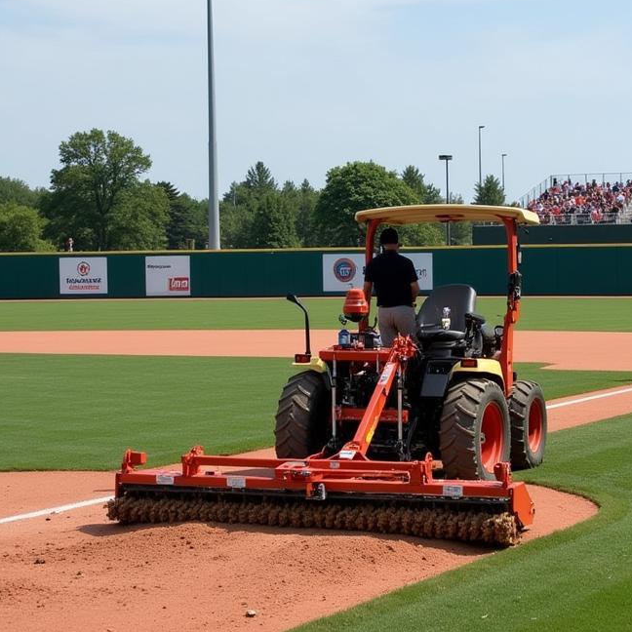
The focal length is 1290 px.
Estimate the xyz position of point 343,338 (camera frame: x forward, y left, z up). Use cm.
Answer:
(956, -21, -17)

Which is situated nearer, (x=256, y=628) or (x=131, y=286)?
(x=256, y=628)

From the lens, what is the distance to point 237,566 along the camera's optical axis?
756 centimetres

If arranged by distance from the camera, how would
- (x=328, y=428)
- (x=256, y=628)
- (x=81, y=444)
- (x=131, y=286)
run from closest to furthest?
(x=256, y=628), (x=328, y=428), (x=81, y=444), (x=131, y=286)

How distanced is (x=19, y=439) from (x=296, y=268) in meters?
42.4

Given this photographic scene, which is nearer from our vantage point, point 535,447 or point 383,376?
point 383,376

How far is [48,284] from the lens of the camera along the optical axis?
5864 centimetres

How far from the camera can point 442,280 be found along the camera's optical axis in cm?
5382

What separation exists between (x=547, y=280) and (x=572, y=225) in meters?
9.59

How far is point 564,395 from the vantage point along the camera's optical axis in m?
17.2

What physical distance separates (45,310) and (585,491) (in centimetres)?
4047

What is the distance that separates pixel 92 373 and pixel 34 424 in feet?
22.7

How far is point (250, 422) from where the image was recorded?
14795 millimetres

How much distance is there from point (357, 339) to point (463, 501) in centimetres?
221

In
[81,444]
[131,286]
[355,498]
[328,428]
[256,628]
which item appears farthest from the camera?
[131,286]

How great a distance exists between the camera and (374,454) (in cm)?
943

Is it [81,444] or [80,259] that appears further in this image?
[80,259]

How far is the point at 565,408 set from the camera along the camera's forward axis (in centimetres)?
1566

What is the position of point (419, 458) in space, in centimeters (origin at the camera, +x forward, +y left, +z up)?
(947, -77, -105)

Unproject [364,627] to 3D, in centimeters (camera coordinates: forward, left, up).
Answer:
(619, -23, -150)

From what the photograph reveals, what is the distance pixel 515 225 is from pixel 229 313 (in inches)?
1337

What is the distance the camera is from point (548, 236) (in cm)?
6378

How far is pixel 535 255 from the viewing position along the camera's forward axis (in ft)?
181
